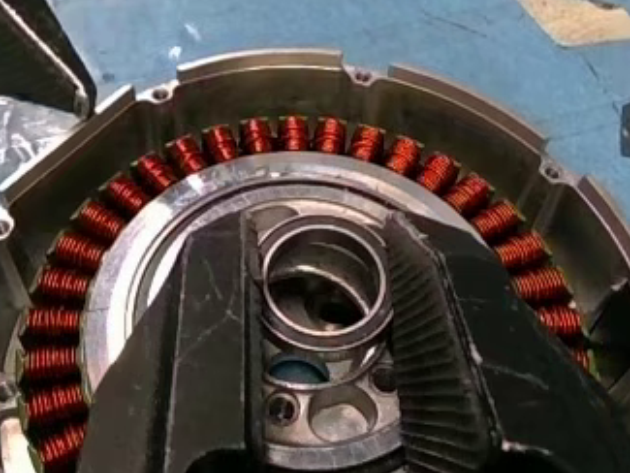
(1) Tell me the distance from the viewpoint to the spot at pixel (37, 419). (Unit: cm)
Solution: approximately 9.5 centimeters
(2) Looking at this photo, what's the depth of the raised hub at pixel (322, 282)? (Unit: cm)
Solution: approximately 10.4 centimeters
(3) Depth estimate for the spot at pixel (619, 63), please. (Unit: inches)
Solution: approximately 7.5 inches
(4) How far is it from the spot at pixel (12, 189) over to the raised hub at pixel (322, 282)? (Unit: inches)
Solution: approximately 1.7 inches
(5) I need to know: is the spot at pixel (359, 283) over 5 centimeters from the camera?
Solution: yes
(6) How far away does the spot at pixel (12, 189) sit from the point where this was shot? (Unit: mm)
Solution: approximately 101 millimeters
